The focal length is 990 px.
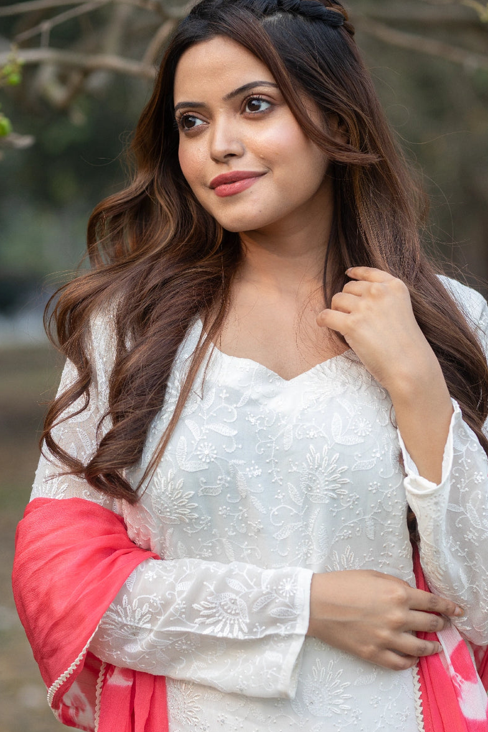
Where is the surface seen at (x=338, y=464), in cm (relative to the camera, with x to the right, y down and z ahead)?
(16, 17, 168)

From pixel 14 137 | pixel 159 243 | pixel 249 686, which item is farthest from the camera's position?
pixel 14 137

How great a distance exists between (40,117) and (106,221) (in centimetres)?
194

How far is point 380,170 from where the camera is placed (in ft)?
6.24

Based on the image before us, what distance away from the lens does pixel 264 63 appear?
171 centimetres

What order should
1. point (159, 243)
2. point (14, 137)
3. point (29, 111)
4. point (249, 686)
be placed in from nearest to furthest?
point (249, 686) → point (159, 243) → point (14, 137) → point (29, 111)

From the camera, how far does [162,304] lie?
1.89m

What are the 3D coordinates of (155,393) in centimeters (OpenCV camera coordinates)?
(-16, 5, 178)

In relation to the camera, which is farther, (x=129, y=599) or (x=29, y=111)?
(x=29, y=111)

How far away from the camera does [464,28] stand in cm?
533

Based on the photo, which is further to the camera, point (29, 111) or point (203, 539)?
point (29, 111)

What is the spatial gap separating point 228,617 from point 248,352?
0.48 meters

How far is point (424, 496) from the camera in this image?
5.28ft

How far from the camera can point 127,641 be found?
5.70 feet

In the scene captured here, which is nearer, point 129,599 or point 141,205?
point 129,599

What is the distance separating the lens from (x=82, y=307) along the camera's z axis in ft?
6.22

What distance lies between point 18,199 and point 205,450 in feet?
37.4

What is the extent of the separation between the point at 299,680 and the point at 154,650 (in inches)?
10.1

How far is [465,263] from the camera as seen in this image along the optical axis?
6.90 ft

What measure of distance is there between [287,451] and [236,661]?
0.37 meters

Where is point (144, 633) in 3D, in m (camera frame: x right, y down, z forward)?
(-0.17, 0.47, 1.72)

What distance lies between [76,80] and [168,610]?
1.90 meters

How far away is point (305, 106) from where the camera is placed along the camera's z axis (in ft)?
5.75
